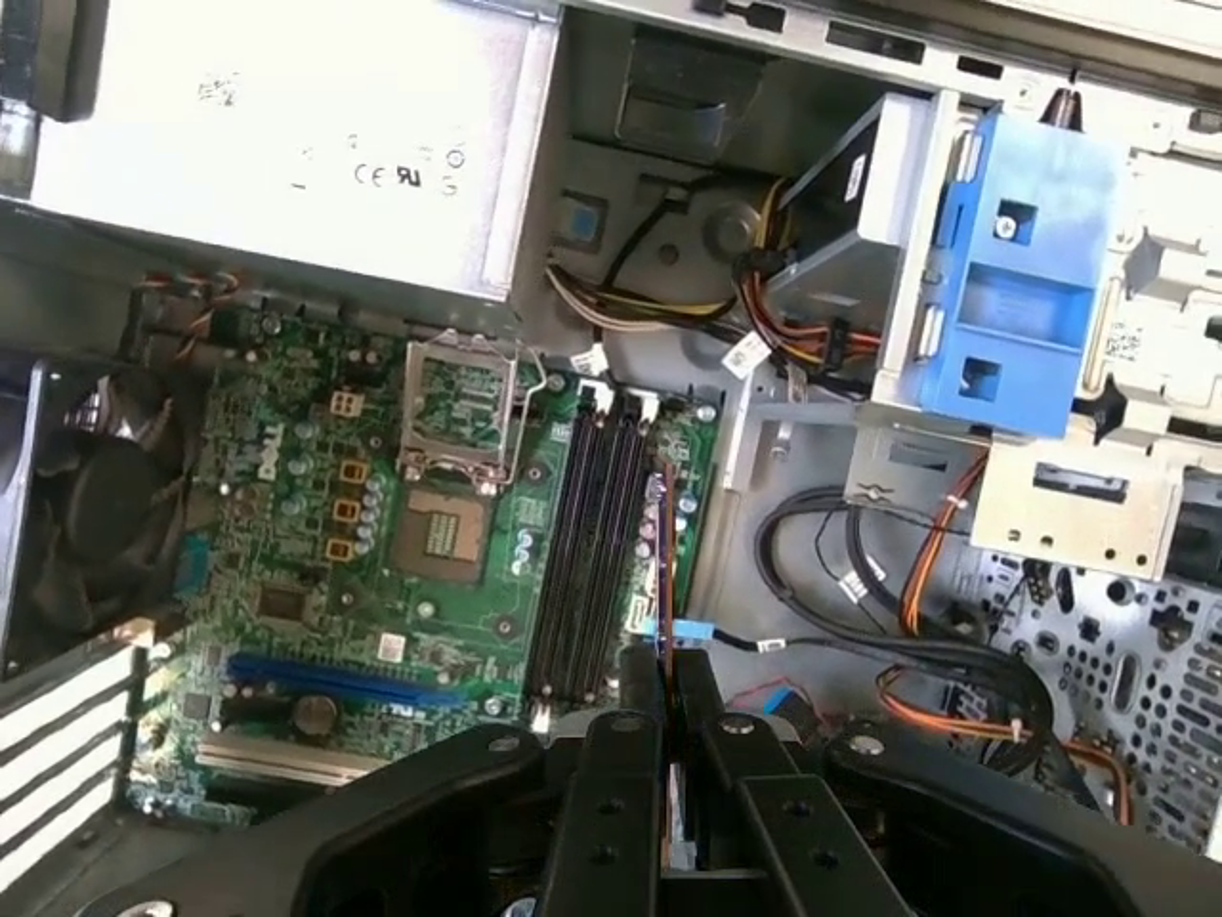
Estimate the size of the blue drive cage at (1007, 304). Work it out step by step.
Physical size ≈ 8.1 cm
Edge pixels: (980, 422), (1049, 126)
Apparent size = sqrt((1049 - 980)^2 + (422 - 126)^2) = 304 px
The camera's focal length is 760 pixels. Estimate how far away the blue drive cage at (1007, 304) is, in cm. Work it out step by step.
Distance = focal length * physical size / apparent size = 760 * 8.1 / 304 = 20.2 cm
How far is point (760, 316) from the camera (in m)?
0.320
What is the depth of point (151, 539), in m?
0.279
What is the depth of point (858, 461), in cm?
31.8
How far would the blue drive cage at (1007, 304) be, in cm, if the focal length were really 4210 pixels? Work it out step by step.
Distance = focal length * physical size / apparent size = 4210 * 8.1 / 304 = 112.2 cm
